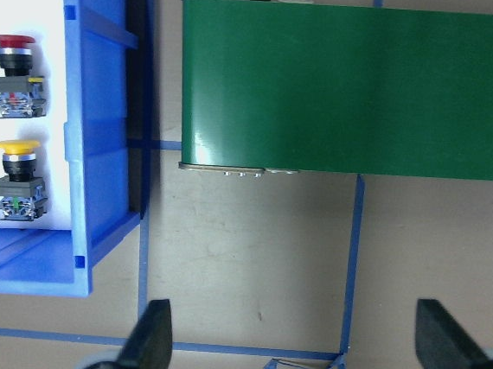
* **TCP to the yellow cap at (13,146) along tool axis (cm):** 23.9
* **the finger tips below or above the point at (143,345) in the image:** above
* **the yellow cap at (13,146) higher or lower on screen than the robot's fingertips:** higher
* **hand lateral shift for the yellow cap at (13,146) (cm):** 26.1 left
